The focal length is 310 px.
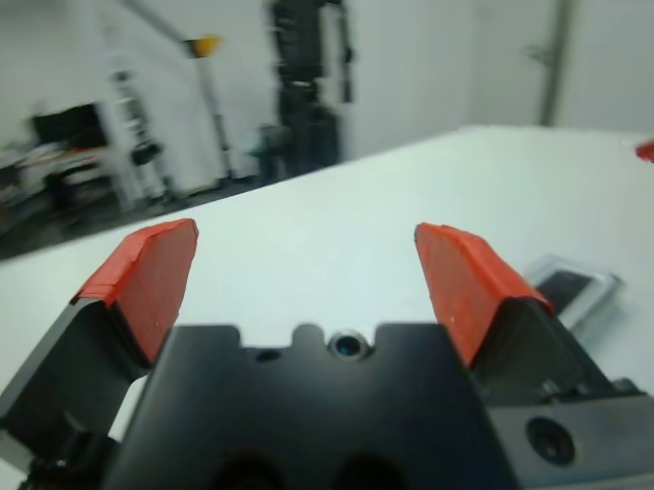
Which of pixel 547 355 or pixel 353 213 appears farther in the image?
pixel 353 213

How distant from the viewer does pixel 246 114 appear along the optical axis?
8.469 ft

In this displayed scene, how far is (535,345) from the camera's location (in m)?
0.069

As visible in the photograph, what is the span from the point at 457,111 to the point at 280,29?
1.772 metres

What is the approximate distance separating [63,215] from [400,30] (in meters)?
3.246

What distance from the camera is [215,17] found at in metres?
2.258

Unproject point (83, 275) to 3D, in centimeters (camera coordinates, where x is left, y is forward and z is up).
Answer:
(30.6, 41.5, -2.4)

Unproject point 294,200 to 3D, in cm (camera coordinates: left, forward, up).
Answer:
(2.5, 54.4, 10.1)

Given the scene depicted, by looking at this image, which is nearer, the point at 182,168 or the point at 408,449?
the point at 408,449

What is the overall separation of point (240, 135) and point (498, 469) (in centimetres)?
287.6

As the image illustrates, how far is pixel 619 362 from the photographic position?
0.176 m

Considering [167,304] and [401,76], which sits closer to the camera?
[167,304]

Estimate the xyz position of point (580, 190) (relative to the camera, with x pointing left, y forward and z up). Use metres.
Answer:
(-0.355, 0.396, 0.088)

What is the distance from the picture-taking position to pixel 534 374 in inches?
2.69

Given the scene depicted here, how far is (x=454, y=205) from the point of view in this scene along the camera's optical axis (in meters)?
0.414

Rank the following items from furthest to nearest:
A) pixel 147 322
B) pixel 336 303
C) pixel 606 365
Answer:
pixel 336 303
pixel 606 365
pixel 147 322

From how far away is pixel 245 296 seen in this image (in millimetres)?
303

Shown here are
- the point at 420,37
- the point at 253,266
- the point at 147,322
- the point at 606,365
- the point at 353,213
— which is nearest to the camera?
the point at 147,322

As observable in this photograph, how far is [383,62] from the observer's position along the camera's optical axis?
7.220ft

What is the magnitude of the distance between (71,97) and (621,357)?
132.38 inches

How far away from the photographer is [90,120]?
8.071ft

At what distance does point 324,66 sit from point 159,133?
1688mm

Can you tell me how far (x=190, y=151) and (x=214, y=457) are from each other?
2912mm
